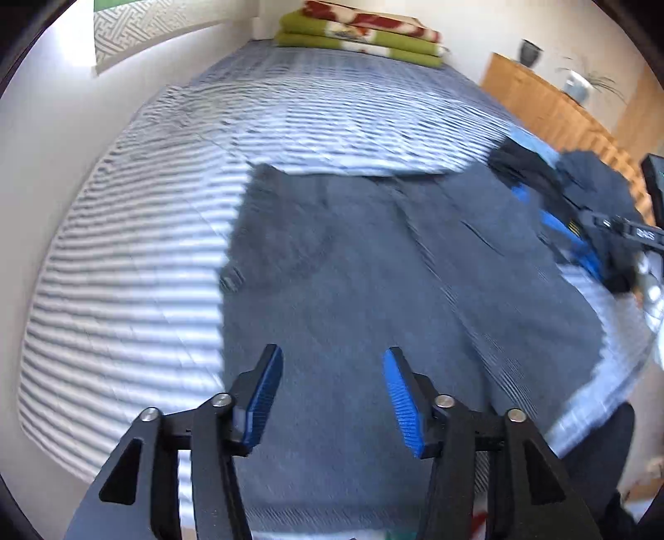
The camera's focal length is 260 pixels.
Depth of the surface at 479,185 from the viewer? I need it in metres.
0.346 m
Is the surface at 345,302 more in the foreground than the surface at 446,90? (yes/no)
yes
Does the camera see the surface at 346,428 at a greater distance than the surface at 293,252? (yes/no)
no
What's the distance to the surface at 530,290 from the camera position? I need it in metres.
0.267 m
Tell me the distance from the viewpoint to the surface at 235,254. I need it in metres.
0.290 m
